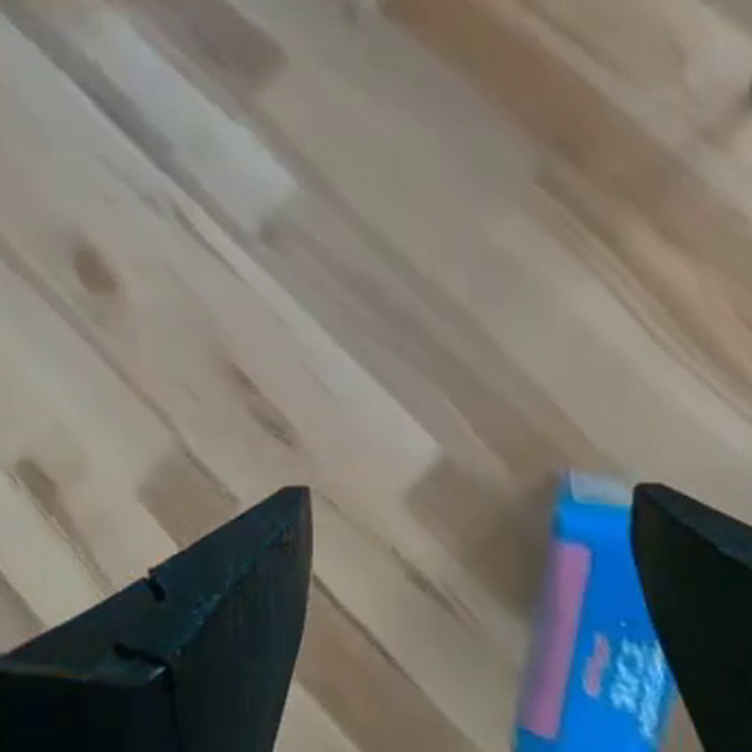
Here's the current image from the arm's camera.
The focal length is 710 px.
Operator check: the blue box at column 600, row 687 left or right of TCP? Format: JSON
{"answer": "right"}
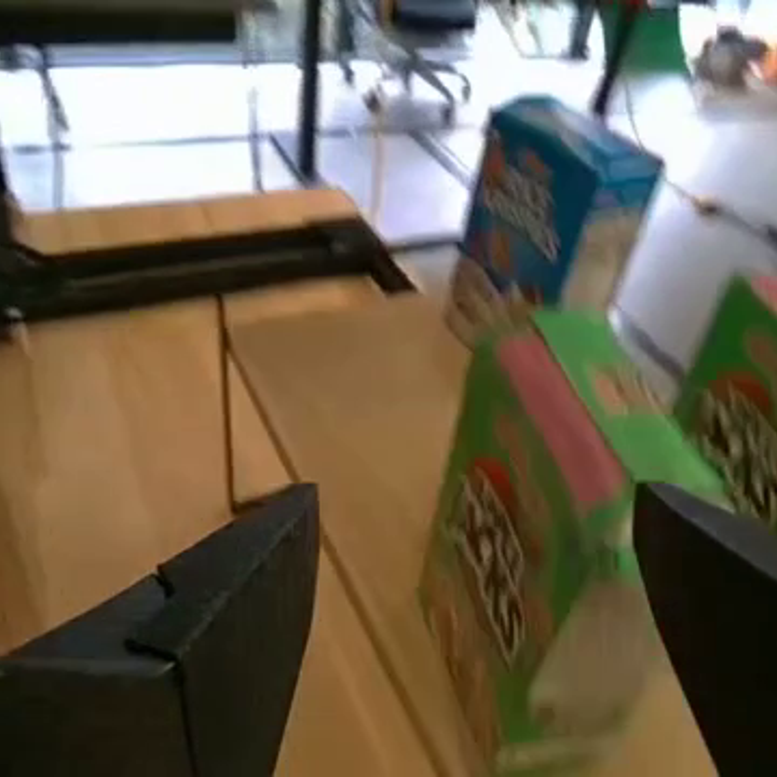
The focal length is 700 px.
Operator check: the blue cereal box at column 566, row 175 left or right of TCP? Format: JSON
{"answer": "right"}
